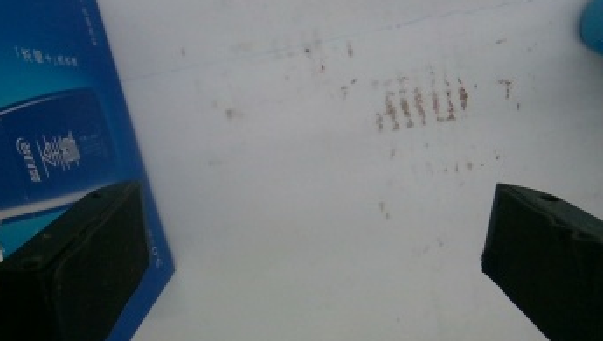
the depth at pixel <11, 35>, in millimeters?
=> ~171 mm
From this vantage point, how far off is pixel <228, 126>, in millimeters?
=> ~296 mm
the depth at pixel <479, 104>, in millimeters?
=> ~302 mm
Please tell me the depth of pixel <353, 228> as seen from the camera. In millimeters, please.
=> ~320 mm
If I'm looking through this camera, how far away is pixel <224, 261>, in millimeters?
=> ~321 mm
